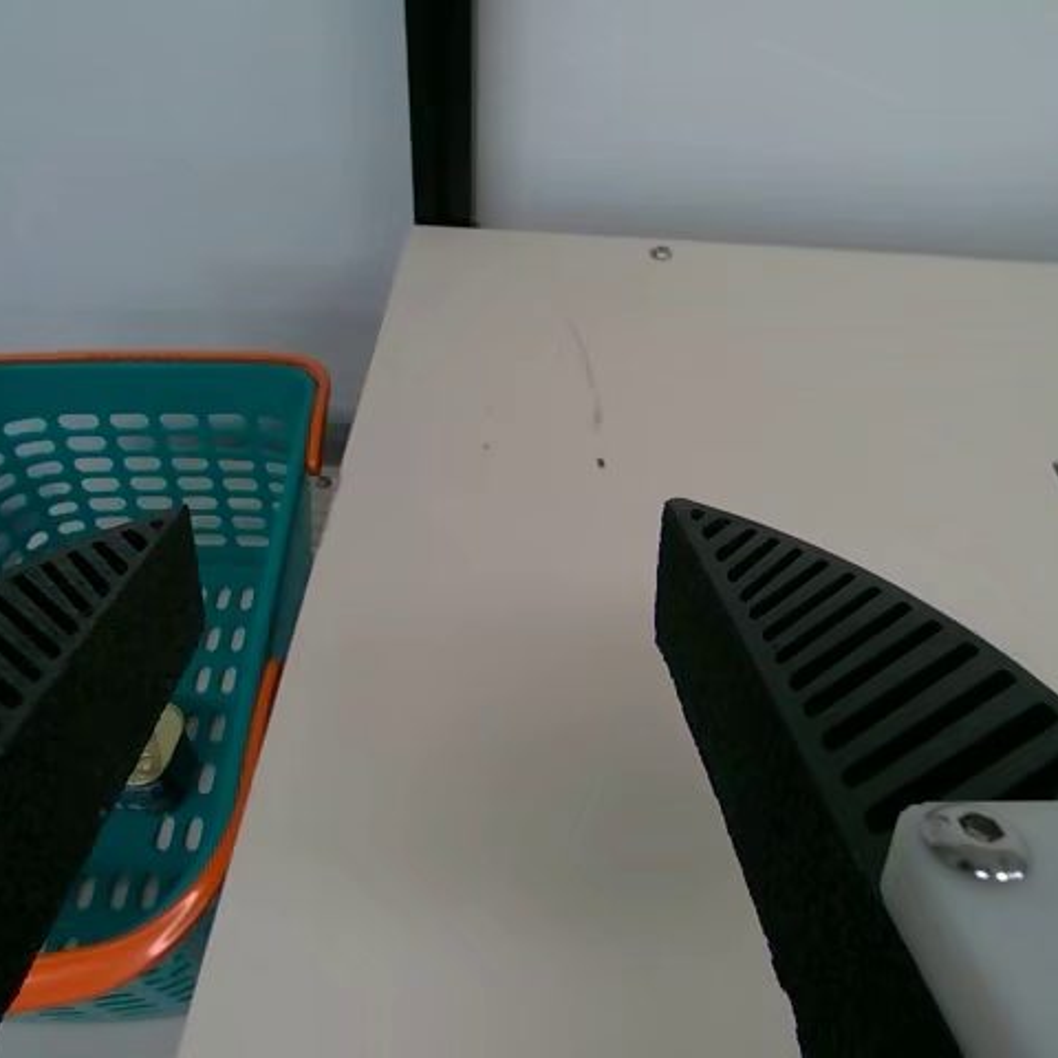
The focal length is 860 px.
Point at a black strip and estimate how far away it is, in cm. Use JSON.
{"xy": [448, 186], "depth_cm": 57.6}
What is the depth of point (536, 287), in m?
0.540
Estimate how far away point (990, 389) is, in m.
0.481
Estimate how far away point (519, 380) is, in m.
0.478
